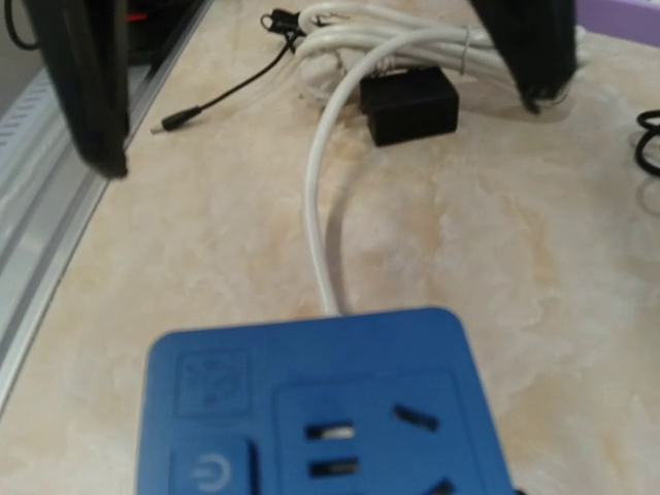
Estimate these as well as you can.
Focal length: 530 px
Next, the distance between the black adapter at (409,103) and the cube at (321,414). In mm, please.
226
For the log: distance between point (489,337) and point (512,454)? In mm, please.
49
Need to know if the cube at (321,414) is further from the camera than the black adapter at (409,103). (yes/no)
no
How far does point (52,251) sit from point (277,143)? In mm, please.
141
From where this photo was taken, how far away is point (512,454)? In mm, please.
176
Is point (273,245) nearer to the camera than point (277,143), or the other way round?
point (273,245)
